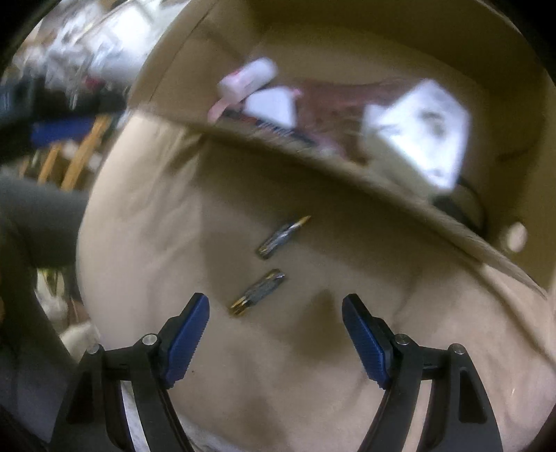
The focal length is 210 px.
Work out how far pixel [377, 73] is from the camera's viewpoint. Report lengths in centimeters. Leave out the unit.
12.7
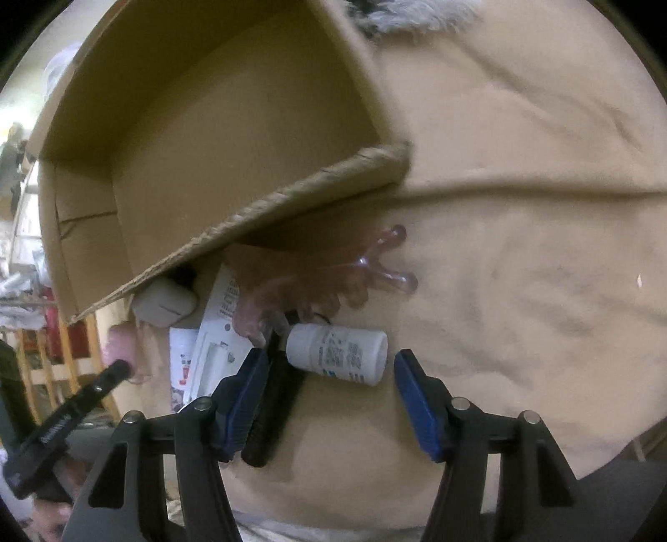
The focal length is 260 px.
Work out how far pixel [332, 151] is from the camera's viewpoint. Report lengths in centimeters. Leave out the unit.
12.5
